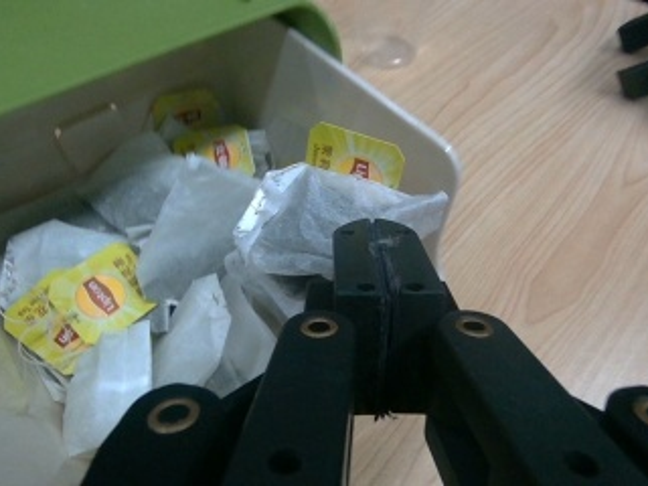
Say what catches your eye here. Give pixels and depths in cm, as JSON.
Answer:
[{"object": "tea bag", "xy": [306, 223], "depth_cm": 12.1}]

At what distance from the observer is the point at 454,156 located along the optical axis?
12.3 centimetres

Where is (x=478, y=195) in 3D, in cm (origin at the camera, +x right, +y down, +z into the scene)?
(9.4, -2.9, 26.5)

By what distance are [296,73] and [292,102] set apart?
0.54 inches

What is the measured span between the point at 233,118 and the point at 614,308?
0.703 ft

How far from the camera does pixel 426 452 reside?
0.603 ft

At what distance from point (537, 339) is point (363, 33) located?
0.927ft

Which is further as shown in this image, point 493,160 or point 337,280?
point 493,160

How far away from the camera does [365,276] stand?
0.282ft

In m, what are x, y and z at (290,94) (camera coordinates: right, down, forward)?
(-0.013, -0.056, 0.166)

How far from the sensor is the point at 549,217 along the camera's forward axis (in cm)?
25.5

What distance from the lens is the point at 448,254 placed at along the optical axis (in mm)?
241

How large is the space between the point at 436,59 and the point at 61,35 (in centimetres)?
28.5

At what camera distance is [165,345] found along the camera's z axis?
0.512 feet

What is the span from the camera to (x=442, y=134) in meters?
0.295

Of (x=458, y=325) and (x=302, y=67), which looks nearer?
(x=458, y=325)

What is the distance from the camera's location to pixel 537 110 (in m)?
0.311
